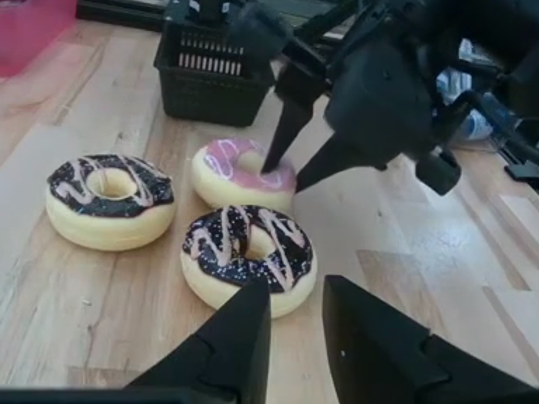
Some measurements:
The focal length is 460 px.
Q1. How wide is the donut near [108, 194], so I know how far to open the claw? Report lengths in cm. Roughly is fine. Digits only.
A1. 8

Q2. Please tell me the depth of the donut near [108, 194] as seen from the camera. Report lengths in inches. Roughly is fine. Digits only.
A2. 12

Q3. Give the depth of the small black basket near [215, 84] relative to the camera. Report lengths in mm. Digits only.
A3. 417

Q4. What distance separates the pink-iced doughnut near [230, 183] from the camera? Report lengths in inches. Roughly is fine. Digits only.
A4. 13

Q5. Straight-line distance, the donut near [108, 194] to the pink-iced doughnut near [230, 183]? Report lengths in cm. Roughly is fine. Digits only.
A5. 8

